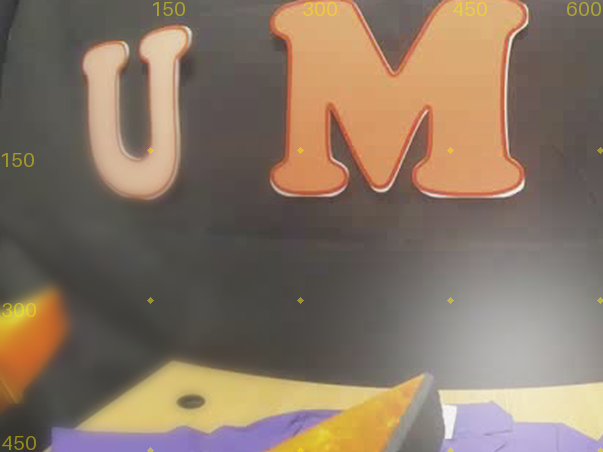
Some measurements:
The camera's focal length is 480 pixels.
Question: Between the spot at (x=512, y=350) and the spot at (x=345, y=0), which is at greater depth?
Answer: spot at (x=512, y=350)

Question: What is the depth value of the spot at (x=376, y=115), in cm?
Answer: 61.2

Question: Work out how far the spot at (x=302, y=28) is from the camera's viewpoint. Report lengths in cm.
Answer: 61.5

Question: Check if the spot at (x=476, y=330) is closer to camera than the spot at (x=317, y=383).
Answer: yes

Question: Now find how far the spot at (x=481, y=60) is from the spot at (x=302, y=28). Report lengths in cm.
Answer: 25.8

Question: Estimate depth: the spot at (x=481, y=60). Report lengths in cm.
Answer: 54.3

